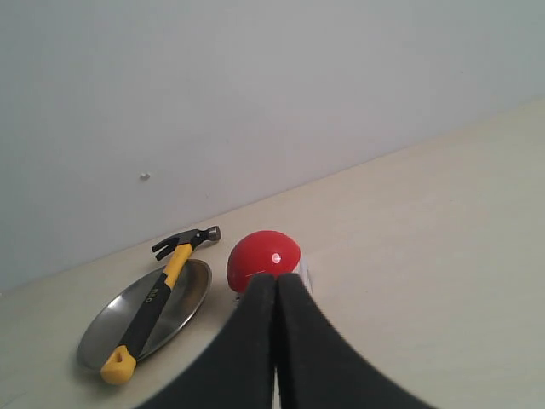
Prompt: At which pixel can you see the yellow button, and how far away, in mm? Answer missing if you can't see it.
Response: missing

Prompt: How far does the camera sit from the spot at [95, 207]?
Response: 849 mm.

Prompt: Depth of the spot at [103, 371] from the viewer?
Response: 456 mm.

